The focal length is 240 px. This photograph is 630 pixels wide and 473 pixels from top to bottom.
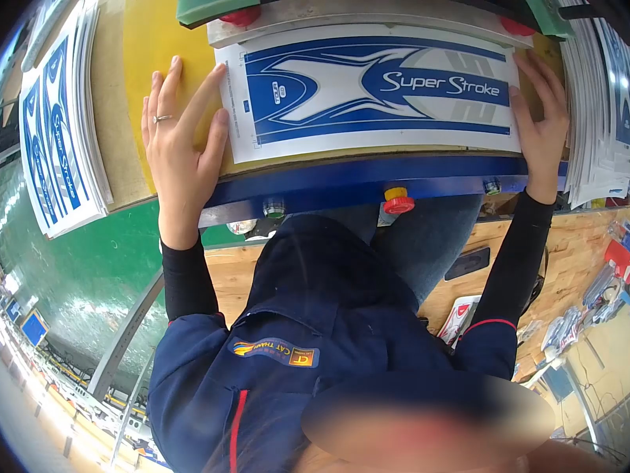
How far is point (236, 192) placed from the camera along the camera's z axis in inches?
11.38

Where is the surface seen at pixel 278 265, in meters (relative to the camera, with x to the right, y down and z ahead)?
(-0.065, 0.052, 0.427)

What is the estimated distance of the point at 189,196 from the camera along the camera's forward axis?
206 millimetres

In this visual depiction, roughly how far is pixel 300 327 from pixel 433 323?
688 mm

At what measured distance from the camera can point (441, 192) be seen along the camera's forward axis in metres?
0.313

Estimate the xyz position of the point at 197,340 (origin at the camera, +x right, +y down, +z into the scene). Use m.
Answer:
(-0.122, 0.106, 0.211)

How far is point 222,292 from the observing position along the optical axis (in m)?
0.676

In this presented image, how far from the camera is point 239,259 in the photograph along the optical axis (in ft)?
2.000

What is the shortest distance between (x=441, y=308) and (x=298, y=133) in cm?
72.4

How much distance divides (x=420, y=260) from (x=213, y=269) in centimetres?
52.8

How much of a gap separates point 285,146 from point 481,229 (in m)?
0.599

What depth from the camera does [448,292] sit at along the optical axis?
659 mm

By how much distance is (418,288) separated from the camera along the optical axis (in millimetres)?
468

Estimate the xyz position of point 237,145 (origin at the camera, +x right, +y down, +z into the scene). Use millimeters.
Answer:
(-74, -85, 210)

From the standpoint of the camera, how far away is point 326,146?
0.696ft

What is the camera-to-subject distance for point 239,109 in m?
0.194

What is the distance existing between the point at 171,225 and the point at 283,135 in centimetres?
14.5

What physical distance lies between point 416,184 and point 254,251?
42.7 cm
